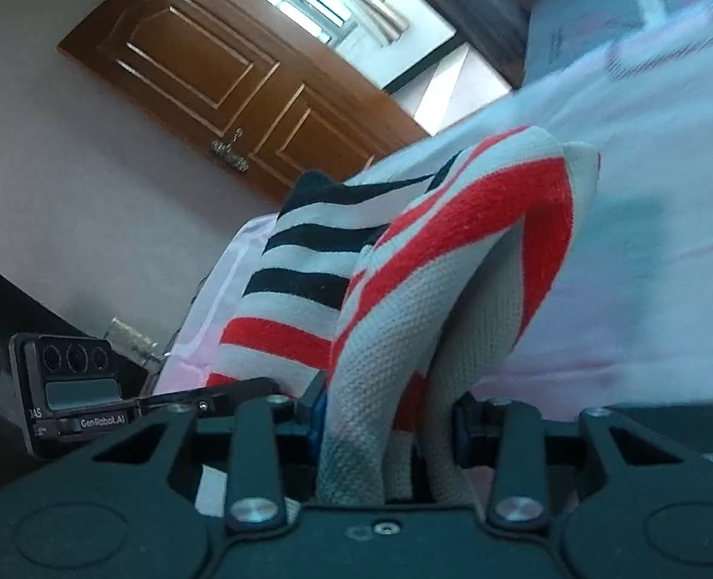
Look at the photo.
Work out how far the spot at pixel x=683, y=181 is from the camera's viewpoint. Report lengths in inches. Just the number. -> 7.5
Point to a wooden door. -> x=232, y=90
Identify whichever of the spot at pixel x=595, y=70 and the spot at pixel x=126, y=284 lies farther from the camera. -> spot at pixel x=126, y=284
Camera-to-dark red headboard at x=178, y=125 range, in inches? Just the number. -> no dark red headboard visible
